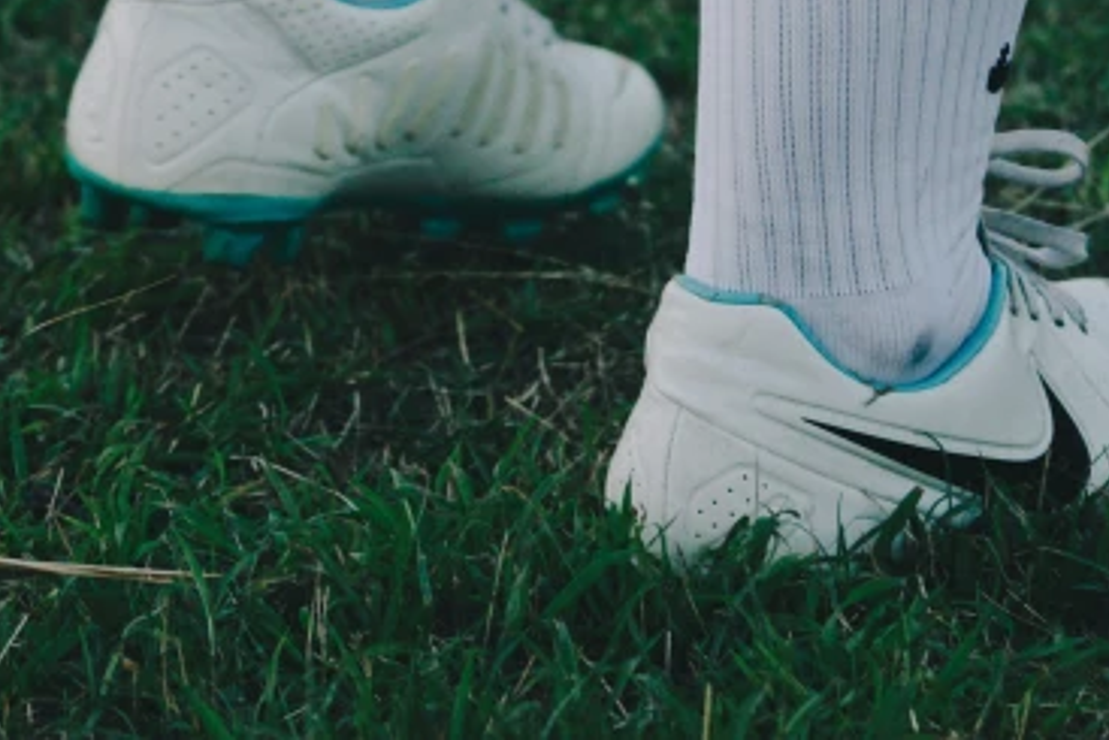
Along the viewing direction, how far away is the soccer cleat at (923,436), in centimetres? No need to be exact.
141 centimetres.
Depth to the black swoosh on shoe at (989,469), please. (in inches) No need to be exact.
56 inches.
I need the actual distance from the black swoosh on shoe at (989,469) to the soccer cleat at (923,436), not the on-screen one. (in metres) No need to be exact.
0.04 metres.
